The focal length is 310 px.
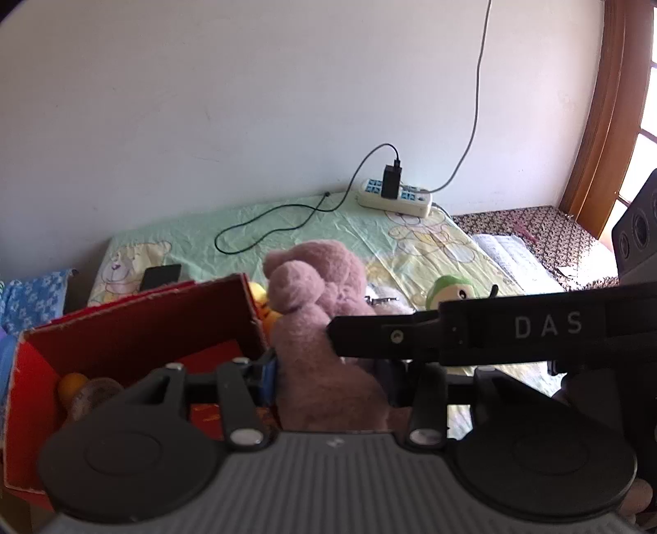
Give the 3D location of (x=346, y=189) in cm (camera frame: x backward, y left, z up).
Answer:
(-73.2, -2.1, 20.6)

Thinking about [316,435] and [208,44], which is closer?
[316,435]

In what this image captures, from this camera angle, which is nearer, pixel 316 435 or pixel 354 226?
pixel 316 435

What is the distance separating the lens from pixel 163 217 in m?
0.59

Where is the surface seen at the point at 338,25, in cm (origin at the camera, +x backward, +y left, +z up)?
(-45.9, -0.2, 49.5)

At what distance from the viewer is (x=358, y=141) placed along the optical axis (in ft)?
2.16

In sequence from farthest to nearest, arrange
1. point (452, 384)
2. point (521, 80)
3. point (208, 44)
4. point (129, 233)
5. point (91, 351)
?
point (521, 80) > point (129, 233) > point (208, 44) > point (91, 351) > point (452, 384)

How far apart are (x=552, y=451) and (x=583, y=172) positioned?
1.50 metres

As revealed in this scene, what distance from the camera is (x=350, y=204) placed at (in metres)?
0.68

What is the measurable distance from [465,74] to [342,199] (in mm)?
474

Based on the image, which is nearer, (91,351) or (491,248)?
(91,351)

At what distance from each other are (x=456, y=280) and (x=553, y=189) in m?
1.10

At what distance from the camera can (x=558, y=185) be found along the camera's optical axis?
3.499ft

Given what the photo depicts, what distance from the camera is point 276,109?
1.787 feet

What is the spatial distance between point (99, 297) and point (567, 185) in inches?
66.88

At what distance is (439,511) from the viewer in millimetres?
38

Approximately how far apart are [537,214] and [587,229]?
1.366ft

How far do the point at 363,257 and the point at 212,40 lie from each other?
1.650 ft

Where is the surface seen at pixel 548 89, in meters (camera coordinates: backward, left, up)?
(-0.717, -0.723, 0.633)

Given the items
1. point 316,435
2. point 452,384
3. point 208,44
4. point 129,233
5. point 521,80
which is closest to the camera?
point 316,435

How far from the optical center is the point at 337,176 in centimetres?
69.9

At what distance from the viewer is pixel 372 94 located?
59.0cm

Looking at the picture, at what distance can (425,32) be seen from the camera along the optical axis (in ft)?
1.68
